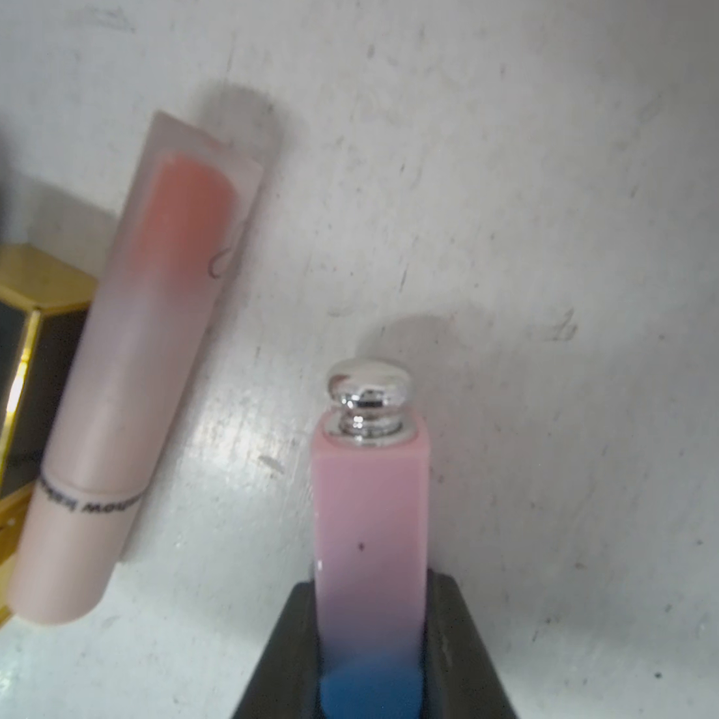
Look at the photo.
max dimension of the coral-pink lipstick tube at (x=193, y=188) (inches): 3.6
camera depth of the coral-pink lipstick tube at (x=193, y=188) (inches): 2.7
